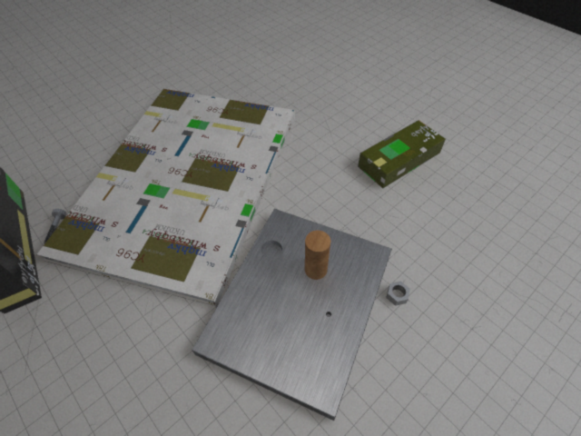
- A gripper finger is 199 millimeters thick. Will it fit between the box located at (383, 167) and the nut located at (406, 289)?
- no
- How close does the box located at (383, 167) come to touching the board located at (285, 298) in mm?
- 71 millimeters
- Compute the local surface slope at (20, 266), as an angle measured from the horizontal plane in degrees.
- 90°
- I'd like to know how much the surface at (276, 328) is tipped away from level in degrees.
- 0°
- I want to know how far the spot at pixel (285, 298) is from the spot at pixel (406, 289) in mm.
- 96 millimeters
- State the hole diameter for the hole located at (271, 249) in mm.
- 18 millimeters
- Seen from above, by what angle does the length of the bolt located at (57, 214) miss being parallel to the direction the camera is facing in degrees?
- 1°
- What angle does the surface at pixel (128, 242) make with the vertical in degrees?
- 90°
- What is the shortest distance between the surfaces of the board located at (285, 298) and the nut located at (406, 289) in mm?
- 7 millimeters
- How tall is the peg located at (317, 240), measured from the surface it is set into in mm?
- 43 millimeters
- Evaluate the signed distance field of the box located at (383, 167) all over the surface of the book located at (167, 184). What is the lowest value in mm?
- 83 millimeters
